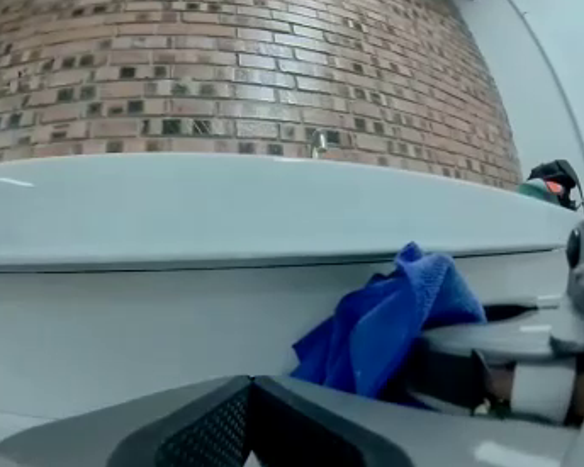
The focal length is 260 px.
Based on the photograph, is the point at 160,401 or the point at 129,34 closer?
the point at 160,401

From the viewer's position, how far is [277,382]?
0.309ft

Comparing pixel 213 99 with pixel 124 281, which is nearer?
pixel 124 281

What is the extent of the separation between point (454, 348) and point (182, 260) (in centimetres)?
10.6

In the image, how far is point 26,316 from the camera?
0.294ft

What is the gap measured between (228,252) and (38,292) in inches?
4.50

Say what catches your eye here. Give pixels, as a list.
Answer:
- cloth (387, 325)

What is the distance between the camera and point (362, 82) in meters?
0.800

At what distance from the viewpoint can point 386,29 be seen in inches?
35.90

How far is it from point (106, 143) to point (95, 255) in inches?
23.80

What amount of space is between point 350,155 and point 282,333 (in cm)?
67.9

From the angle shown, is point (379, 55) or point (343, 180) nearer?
point (343, 180)

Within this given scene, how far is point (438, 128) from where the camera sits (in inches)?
36.18

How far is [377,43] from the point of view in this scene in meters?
0.872

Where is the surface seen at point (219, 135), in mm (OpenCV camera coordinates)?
(-174, -250, 601)

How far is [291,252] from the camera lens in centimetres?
10.4

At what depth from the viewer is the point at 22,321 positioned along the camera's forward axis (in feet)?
0.290

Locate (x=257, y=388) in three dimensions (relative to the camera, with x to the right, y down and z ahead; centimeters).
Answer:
(-1.2, 6.2, 9.2)
